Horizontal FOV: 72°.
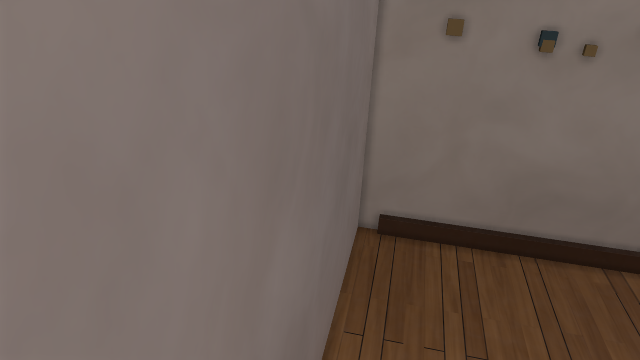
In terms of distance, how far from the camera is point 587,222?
192.5 cm

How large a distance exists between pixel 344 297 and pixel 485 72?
1.047 metres

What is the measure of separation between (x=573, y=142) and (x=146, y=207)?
6.175 feet

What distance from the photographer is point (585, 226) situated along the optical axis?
1.935 m

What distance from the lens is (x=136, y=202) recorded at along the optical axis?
0.302 m

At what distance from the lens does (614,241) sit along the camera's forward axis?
193.6 centimetres

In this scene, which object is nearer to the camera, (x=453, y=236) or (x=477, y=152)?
(x=477, y=152)

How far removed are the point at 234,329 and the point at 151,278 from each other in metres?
0.235

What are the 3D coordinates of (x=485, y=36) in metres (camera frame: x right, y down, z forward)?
(0.634, -0.550, 1.696)

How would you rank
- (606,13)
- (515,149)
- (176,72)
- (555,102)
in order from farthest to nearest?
(515,149), (555,102), (606,13), (176,72)

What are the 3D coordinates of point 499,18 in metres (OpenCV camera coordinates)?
(0.673, -0.606, 1.659)

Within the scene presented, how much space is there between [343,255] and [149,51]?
4.825 feet

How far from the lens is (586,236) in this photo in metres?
1.954

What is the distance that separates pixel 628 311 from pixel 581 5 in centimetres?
117.5

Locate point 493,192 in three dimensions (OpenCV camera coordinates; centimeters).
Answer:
(76.9, 5.5, 196.0)

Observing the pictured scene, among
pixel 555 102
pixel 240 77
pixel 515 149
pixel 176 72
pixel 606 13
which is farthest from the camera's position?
pixel 515 149

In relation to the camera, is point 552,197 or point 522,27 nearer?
point 522,27

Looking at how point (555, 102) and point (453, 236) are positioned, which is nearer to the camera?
point (555, 102)

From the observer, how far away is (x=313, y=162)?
2.901 feet

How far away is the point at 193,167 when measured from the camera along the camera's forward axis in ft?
1.238

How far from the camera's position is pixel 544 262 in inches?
78.16

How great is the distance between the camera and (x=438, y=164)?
195.9 cm

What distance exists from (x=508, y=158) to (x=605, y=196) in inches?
16.96
